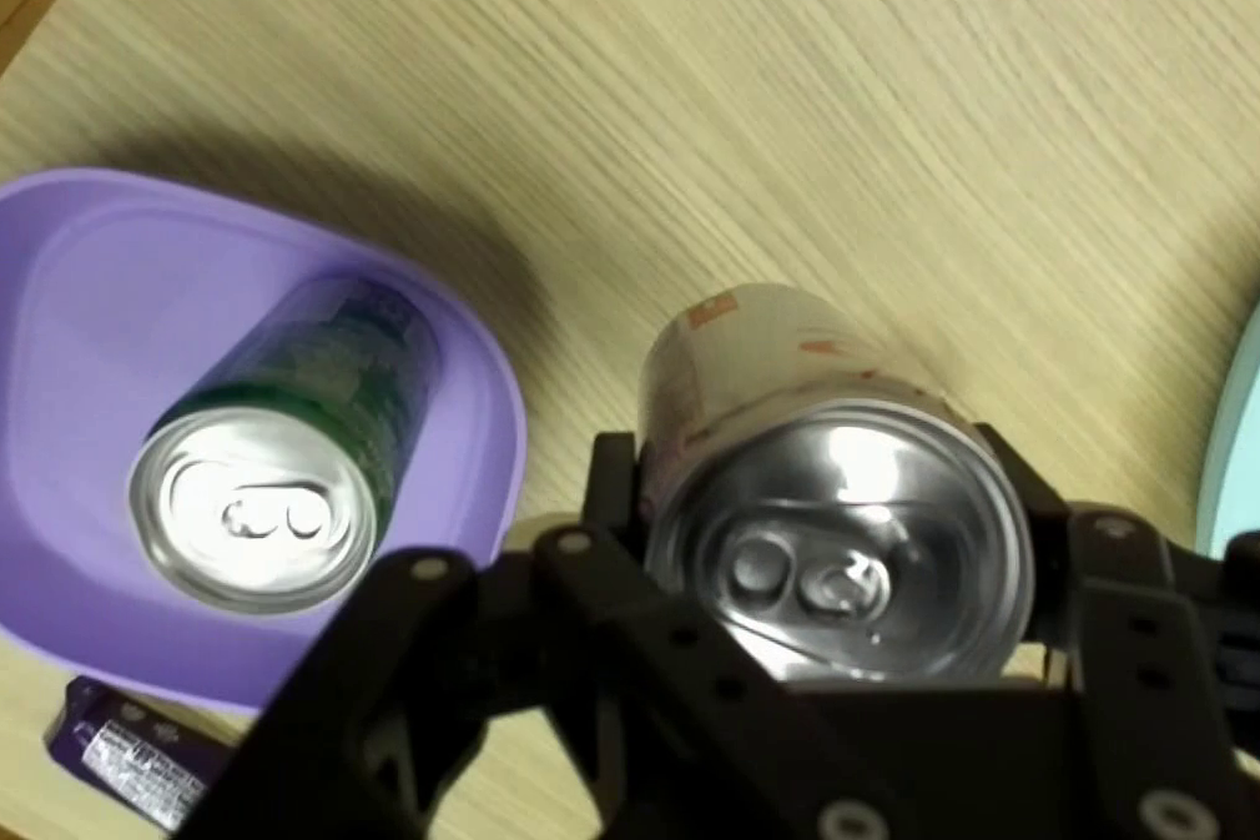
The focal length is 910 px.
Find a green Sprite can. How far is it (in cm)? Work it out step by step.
Position in the image: (271, 463)
Endpoints: (186, 395), (396, 489)
Size in pixels = sqrt((396 - 186)^2 + (489 - 395)^2) = 230 px
Real size ≈ 4.9 cm
Distance from the camera = focal length * real size / size in pixels = 910 * 4.9 / 230 = 19.4 cm
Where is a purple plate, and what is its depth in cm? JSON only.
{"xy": [104, 273], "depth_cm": 28.6}
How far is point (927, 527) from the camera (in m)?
0.130
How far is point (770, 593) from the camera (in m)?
0.130
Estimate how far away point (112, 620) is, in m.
0.328
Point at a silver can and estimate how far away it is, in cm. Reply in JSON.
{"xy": [831, 504], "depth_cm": 12.9}
